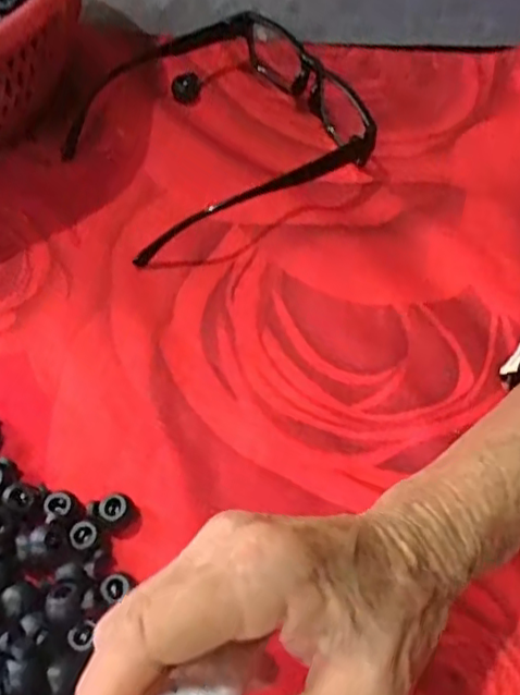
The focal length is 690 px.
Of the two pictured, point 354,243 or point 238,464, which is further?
point 354,243

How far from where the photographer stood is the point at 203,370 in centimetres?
32.9

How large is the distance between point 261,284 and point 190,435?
8.7cm

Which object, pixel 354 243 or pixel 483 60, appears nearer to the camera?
pixel 354 243

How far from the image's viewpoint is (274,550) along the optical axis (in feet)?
0.608

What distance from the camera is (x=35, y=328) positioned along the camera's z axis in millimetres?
347

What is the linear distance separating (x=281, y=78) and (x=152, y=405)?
23.5 centimetres

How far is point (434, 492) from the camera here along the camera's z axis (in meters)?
0.236

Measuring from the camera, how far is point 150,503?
29.9 centimetres

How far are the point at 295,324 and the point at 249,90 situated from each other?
16.9 centimetres

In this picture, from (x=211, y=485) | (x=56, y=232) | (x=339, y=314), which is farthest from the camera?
(x=56, y=232)

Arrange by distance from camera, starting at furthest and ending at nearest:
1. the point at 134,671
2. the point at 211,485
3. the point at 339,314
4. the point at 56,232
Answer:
the point at 56,232 → the point at 339,314 → the point at 211,485 → the point at 134,671

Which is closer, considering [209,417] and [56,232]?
[209,417]

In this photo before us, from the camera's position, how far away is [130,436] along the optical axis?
1.036ft

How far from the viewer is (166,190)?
1.295ft

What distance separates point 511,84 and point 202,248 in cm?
19.7

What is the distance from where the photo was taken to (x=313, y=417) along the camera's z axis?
1.033 ft

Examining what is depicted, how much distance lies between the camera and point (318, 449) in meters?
0.308

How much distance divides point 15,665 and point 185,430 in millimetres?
116

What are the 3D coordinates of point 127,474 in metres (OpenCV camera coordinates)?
(-0.059, 0.057, 0.307)

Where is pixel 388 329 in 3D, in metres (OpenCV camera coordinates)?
(0.061, -0.008, 0.331)

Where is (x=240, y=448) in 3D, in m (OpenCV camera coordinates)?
(-0.009, 0.045, 0.308)
